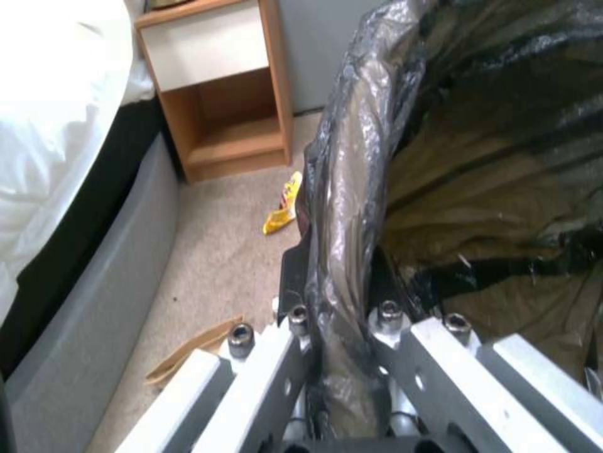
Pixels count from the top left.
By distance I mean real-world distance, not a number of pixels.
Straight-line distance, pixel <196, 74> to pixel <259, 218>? approx. 40.5 cm
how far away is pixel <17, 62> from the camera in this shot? approx. 53.1 cm
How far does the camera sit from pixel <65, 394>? approx. 57.3 cm
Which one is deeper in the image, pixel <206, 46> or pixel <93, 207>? pixel <206, 46>
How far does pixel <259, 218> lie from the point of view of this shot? approx. 101.7 cm
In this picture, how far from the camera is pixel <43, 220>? approx. 55.2 cm
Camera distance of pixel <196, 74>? approx. 101.9 cm
